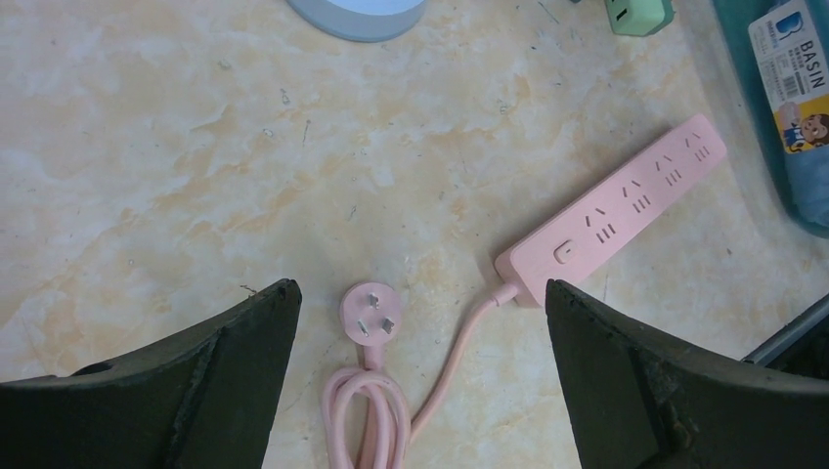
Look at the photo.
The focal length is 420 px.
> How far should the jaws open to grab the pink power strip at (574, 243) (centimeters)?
4.5 centimeters
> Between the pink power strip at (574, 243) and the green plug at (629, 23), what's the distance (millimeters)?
210 millimeters
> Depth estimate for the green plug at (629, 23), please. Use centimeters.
35.0 centimeters
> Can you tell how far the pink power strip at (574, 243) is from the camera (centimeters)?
27.7 centimeters
